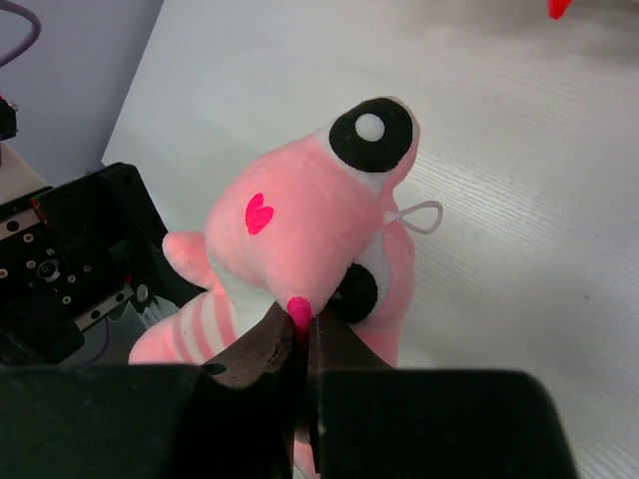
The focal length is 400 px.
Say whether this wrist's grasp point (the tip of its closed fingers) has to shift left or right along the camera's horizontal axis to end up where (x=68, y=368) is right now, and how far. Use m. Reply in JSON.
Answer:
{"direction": "left", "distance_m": 0.017}

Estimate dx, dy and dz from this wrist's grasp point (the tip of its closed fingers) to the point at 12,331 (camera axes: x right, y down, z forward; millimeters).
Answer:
(-157, 28, 56)

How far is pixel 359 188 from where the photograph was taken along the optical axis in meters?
0.131

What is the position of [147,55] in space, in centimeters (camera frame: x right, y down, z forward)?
(-32.6, -35.0, 73.2)

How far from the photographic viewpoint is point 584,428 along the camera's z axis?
0.270m

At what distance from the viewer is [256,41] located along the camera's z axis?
1.773 ft

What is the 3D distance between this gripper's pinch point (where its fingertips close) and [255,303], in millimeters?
22

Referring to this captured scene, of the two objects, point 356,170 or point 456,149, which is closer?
point 356,170

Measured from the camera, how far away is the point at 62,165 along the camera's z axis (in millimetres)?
785

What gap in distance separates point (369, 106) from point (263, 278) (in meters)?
0.068

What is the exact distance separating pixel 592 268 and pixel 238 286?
0.849ft

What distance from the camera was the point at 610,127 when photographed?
28.4 centimetres

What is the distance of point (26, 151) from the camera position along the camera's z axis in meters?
0.733

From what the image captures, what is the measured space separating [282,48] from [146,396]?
54.4 cm

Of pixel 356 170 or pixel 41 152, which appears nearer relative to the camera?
pixel 356 170

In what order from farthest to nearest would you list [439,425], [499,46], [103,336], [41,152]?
[41,152]
[103,336]
[499,46]
[439,425]

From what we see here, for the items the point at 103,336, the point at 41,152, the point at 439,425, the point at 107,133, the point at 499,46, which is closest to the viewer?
the point at 439,425

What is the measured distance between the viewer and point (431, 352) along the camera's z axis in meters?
0.341

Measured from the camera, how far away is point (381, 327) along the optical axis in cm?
14.1

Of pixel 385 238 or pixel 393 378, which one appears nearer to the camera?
pixel 393 378

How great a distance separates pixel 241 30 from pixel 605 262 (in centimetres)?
53.5

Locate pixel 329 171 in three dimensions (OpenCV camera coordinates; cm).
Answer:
(0.3, -2.4, 13.1)

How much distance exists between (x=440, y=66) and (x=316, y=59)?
0.533 feet

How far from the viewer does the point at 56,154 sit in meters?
0.768

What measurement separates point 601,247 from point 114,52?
83.9 centimetres

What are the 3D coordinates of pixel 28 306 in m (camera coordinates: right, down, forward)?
(-0.172, 0.038, 0.229)

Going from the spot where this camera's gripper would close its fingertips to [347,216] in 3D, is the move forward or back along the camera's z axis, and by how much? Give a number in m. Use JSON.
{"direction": "back", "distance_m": 0.021}
